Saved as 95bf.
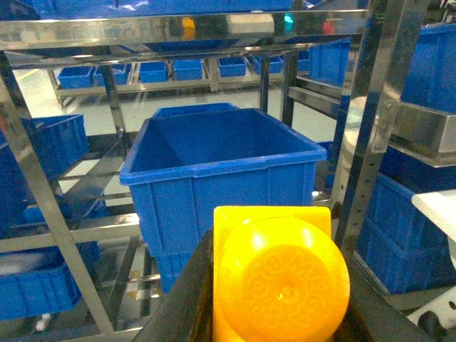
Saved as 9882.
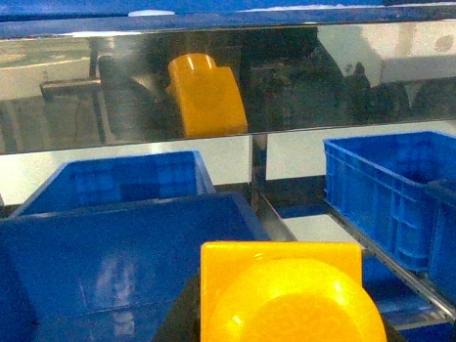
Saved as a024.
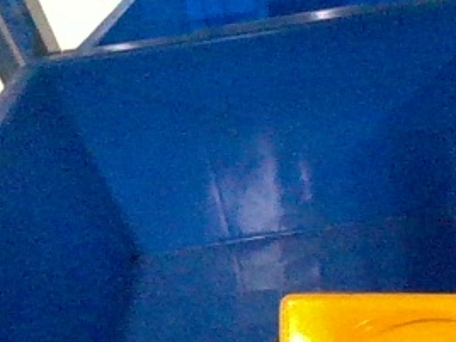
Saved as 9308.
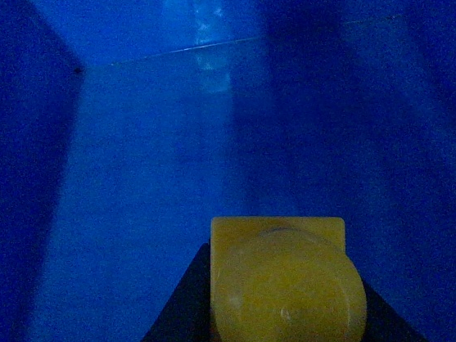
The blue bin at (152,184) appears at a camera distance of 24.8 centimeters.
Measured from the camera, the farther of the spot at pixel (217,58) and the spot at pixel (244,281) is the spot at pixel (217,58).
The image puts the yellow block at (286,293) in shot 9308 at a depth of 6.4 centimeters.
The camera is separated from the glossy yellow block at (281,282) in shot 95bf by 6.3 centimeters.
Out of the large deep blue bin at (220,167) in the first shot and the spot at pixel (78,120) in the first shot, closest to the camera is the large deep blue bin at (220,167) in the first shot.
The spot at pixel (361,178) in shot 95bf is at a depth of 71.8 centimeters.
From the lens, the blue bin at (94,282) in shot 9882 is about 57.6 centimeters away.
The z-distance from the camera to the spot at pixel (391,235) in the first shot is 78.7 centimeters.
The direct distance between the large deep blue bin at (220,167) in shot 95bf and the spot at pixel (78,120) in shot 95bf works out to 96.5 centimeters.
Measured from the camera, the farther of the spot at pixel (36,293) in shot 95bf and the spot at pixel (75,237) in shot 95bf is the spot at pixel (36,293) in shot 95bf.
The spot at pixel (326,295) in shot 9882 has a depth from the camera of 6.3 centimeters.
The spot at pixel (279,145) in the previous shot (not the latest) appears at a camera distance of 50.2 centimeters.
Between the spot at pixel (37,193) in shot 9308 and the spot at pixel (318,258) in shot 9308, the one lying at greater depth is the spot at pixel (37,193) in shot 9308.
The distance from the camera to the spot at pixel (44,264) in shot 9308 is 23.2 centimeters.
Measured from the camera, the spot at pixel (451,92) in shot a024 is 46.9 centimeters away.
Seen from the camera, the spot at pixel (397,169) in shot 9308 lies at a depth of 22.3 centimeters.
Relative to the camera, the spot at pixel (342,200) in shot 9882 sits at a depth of 94.3 centimeters.
